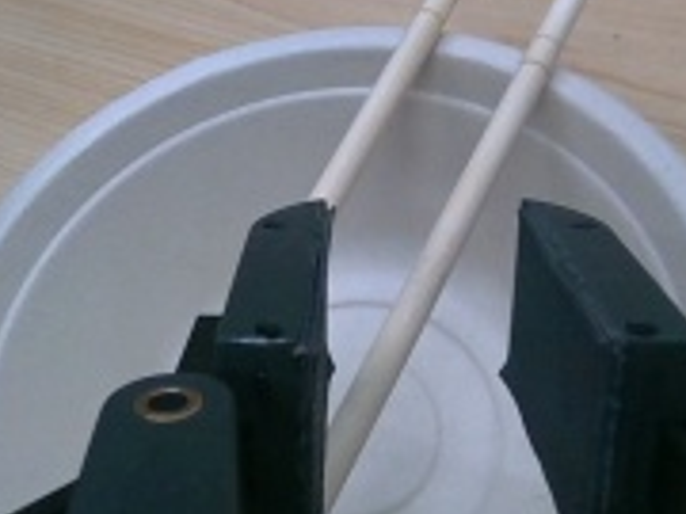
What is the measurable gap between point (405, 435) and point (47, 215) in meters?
0.081

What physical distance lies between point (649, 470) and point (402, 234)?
0.108 meters

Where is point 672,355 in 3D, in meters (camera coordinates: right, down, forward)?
(0.029, 0.009, 0.073)

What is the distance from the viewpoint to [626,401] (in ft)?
0.241

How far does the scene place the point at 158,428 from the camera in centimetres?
6.7

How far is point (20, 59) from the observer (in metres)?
0.249

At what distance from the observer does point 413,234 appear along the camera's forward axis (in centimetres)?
17.7

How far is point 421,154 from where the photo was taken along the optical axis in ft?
0.542

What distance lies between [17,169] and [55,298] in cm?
8.4

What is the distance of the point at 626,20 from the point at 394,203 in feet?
0.293

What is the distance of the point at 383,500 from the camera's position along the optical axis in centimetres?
16.2

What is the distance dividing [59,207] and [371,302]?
6.8 cm

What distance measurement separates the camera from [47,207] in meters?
0.154

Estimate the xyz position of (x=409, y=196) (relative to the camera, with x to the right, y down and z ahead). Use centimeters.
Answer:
(1.4, -1.3, 17.2)

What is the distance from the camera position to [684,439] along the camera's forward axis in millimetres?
73

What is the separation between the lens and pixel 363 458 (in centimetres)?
16.7

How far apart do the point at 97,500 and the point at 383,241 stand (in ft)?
0.414

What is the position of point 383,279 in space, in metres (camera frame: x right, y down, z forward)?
(0.009, 0.005, 0.183)
